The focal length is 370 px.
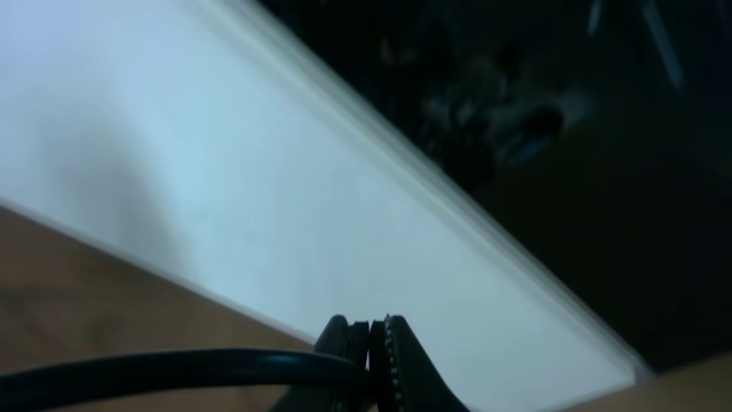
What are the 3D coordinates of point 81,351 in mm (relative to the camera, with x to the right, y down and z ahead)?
(-328, 166, 419)

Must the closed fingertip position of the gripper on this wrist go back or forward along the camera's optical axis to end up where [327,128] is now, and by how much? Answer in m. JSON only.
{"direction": "forward", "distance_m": 0.301}

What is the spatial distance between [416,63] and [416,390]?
4.791 feet

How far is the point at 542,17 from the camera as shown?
1.287m

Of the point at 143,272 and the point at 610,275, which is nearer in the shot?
the point at 143,272

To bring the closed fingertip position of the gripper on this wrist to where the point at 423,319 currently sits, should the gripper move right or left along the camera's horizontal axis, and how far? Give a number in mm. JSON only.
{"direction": "right", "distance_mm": 96}

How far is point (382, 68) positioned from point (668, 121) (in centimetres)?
91.5

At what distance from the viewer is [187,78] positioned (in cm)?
35.4

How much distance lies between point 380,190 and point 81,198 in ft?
1.176

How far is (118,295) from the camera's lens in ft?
1.574

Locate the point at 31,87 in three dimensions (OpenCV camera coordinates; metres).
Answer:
(-0.324, -0.114, 0.353)

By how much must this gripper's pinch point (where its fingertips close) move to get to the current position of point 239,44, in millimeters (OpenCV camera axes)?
(-118, -183, 245)

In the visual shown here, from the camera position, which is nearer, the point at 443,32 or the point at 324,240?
the point at 324,240

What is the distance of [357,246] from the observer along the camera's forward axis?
0.514 m

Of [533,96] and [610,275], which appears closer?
[610,275]

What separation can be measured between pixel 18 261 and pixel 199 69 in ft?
1.045

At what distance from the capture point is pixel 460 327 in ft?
2.171

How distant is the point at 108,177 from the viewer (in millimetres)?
423

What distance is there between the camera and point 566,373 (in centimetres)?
80.7

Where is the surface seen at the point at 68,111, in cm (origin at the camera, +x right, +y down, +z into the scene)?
(-30.3, -9.6, 37.0)

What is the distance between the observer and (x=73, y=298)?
44.3 cm

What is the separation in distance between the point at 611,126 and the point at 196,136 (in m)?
1.132

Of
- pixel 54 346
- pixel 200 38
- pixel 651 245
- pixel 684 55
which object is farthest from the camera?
pixel 684 55

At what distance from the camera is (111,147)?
0.397 meters

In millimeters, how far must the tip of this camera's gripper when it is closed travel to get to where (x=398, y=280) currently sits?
482

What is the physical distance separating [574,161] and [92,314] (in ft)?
3.740

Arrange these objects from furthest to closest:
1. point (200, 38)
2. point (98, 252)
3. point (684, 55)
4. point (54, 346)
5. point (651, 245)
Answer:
point (684, 55), point (651, 245), point (98, 252), point (54, 346), point (200, 38)
